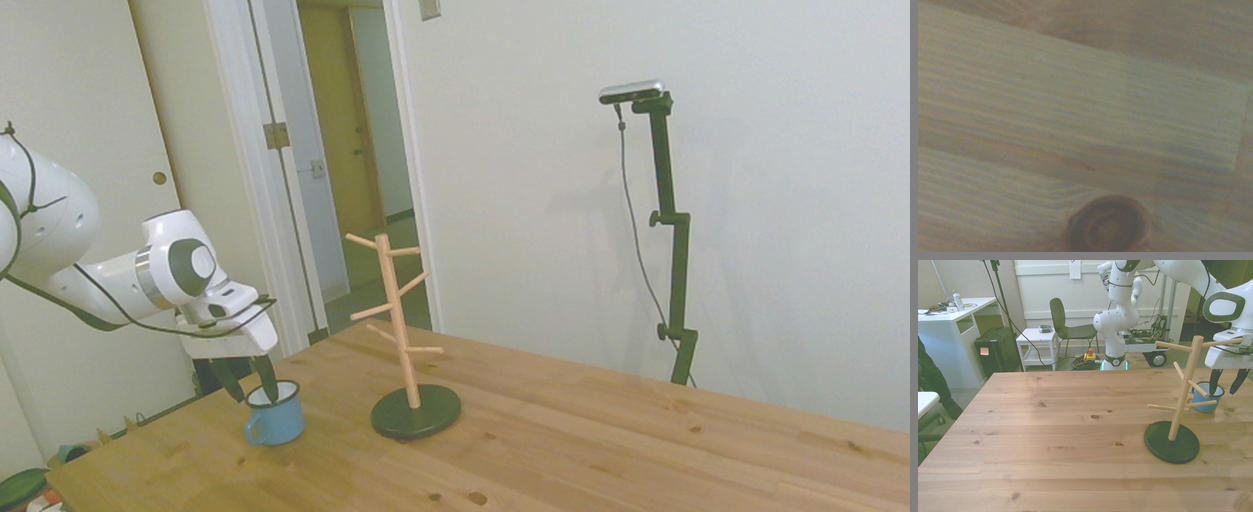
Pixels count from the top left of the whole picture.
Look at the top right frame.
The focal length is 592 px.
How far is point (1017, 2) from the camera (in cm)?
20.7
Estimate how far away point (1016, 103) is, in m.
0.201
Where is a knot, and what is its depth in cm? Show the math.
Pixel: (1105, 228)
Endpoints: (1067, 241), (1148, 219)
Span in pixels = √((1148 − 1067)² + (241 − 219)²) = 84 px
Actual span ≈ 2.8 cm
Depth = focal length × actual span / span in pixels = 592 × 2.8 / 84 = 19.7 cm
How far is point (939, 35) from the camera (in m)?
0.201
